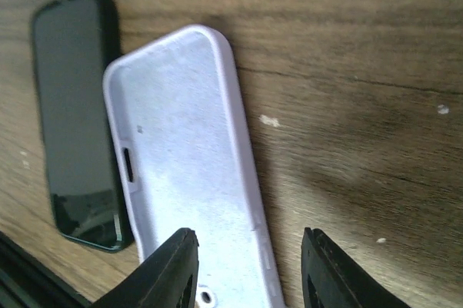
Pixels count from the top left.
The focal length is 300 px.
If the camera swivels sideways, in which direction, right or left, does the black phone at [75, 34] get centred before it is lost? Answer: left
To move the black phone at [75, 34] toward the middle of the image, do I slide it left or right? Answer: right
